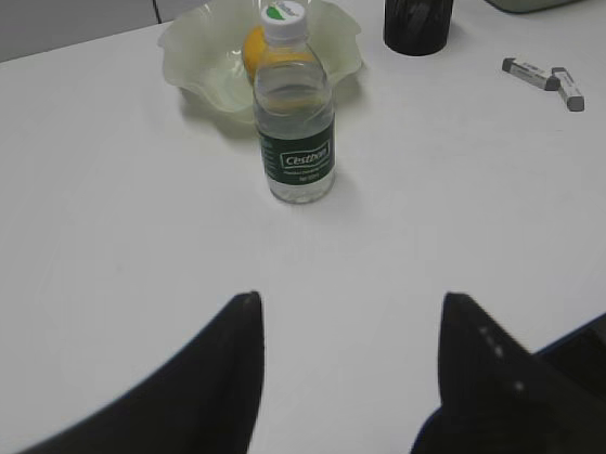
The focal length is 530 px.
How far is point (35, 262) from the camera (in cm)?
42.8
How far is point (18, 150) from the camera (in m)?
0.520
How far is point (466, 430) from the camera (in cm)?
9.8
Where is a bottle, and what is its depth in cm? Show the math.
Position in the image: (293, 100)
Opposite edges: (254, 103), (332, 101)
Span in the image = sqrt((332 - 254)^2 + (103 - 101)^2) = 78 px
Physical span: about 5.9 cm
Distance = focal length * physical span / span in the image = 530 * 5.9 / 78 = 40.1 cm
